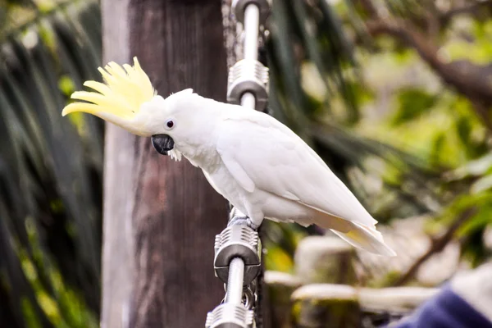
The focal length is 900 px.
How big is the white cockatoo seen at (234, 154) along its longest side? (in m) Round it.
0.47m
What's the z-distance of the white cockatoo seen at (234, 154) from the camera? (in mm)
1192mm
